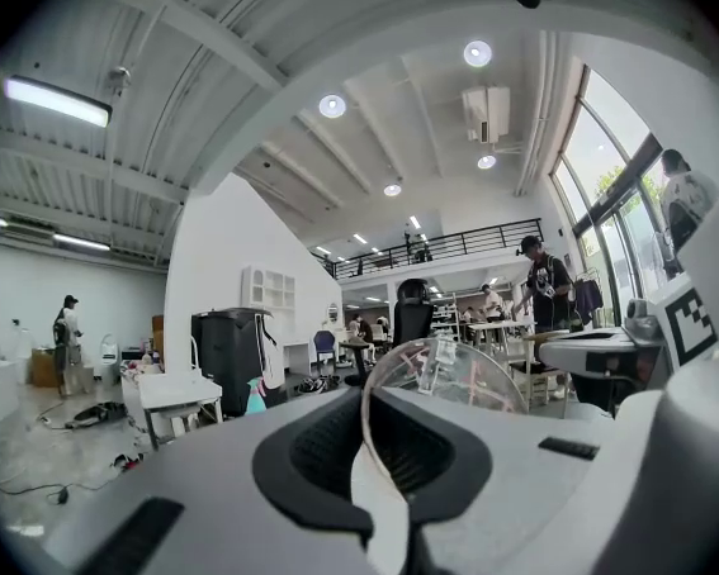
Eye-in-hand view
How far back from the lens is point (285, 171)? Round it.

5.7 metres

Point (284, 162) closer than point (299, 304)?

No

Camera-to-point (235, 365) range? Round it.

1.4 metres

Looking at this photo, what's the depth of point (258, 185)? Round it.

5.9 metres

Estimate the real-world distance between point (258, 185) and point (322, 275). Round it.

4.3 metres

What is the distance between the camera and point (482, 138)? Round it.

3.4 metres

